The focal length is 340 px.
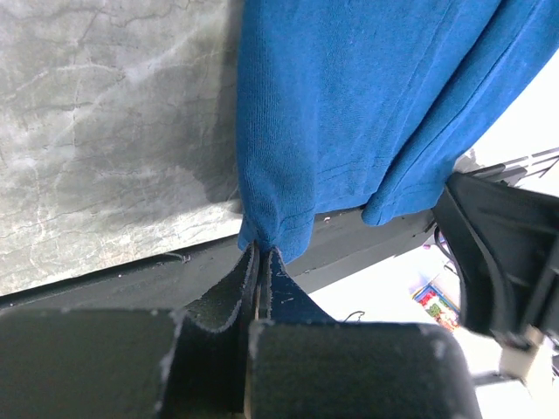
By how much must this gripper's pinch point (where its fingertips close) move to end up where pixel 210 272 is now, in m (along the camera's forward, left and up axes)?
(0.054, 0.034, -0.019)

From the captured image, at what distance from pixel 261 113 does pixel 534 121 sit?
37.0 centimetres

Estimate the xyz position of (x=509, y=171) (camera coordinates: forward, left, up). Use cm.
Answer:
(44.5, -30.4, 5.3)

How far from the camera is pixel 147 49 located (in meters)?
0.096

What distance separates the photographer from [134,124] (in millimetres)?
110

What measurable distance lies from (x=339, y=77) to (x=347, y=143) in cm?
4.2

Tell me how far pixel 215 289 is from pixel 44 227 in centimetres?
7.2

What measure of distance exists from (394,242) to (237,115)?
29.5 centimetres

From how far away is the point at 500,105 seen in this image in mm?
228

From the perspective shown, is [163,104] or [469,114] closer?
[163,104]

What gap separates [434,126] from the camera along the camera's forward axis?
7.96 inches

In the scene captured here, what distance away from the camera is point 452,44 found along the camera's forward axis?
168 millimetres

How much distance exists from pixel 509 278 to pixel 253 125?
206 millimetres

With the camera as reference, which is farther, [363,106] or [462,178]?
[462,178]

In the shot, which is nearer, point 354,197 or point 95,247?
point 95,247

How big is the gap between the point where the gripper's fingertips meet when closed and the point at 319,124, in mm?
62

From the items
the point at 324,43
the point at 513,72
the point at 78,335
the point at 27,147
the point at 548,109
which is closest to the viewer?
the point at 78,335

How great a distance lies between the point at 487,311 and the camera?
28.0cm

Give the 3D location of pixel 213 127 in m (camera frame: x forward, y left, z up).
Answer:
(0.130, 0.025, 0.032)

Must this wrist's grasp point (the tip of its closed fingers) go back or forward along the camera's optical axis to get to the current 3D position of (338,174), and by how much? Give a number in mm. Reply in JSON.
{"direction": "forward", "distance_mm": 40}

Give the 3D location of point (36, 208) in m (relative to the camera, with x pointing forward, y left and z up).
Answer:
(0.112, 0.080, 0.001)

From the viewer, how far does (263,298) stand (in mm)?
89

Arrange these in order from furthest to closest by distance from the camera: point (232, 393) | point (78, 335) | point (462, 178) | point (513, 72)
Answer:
point (462, 178) → point (513, 72) → point (232, 393) → point (78, 335)

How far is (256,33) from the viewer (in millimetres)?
106

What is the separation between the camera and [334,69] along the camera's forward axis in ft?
0.444

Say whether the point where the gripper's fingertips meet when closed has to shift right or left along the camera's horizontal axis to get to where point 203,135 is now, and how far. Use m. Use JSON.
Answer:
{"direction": "left", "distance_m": 0.023}

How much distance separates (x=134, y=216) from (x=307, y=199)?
0.248 feet
